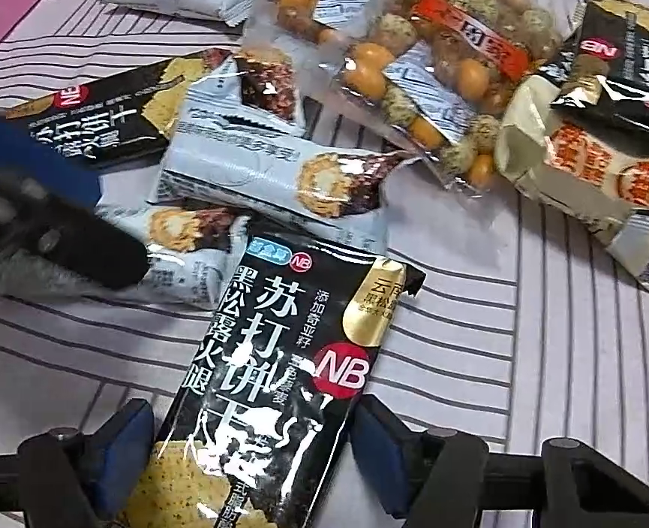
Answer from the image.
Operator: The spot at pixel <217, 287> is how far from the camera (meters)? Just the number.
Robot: 0.177
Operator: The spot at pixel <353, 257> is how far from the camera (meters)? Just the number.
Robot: 0.164
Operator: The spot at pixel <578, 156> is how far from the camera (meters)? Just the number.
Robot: 0.183
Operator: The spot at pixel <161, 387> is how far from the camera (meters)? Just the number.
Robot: 0.172
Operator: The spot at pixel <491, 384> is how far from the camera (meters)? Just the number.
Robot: 0.177
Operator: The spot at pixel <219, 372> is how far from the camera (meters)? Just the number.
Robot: 0.139
